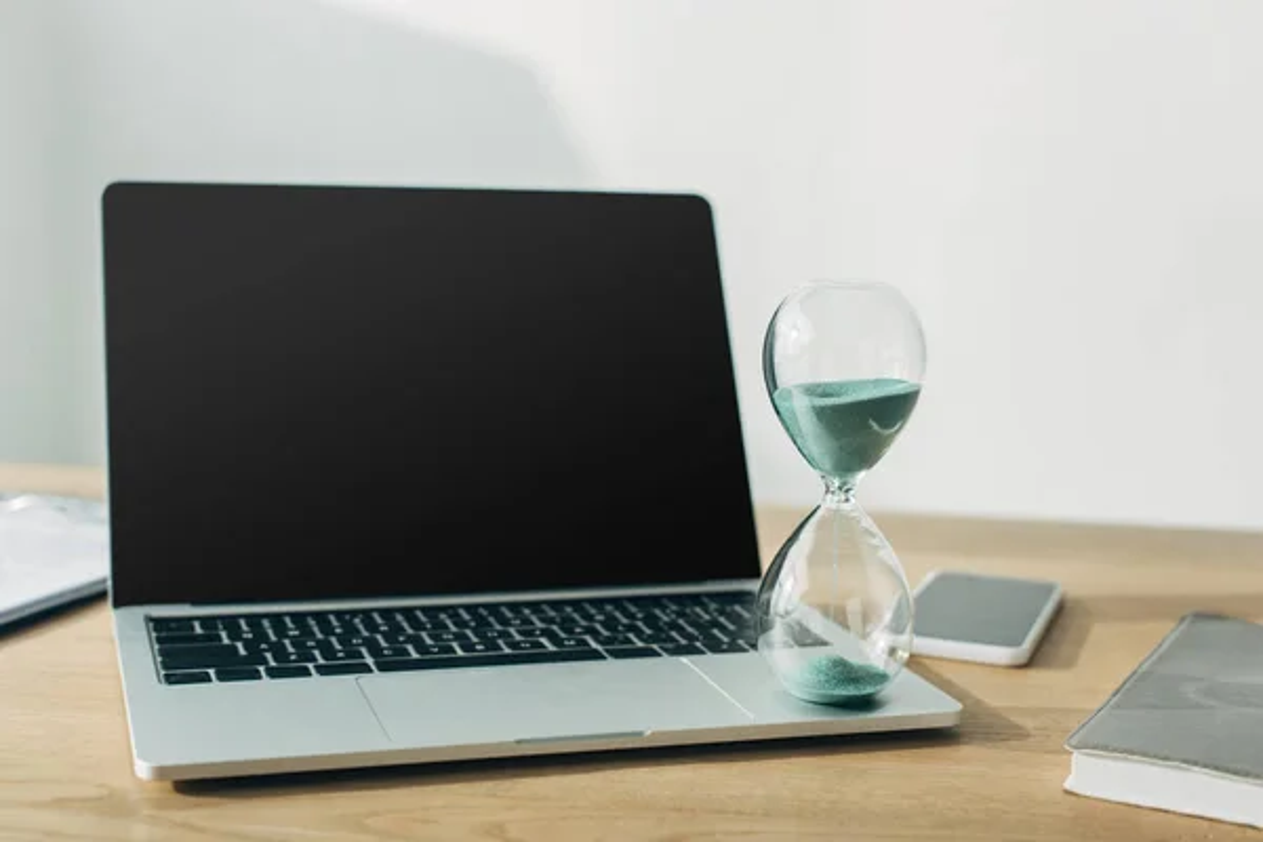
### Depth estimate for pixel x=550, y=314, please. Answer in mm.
Depth: 1069 mm.

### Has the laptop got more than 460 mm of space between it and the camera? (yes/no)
yes

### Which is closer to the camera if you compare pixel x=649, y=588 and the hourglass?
The hourglass is closest.

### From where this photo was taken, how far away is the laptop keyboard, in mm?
Estimated at 935 mm.

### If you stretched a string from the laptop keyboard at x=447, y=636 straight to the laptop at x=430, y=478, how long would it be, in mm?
Around 117 mm.

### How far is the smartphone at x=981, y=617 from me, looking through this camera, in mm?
995 mm, roughly.

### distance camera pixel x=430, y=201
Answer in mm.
It's roughly 1067 mm from the lens.

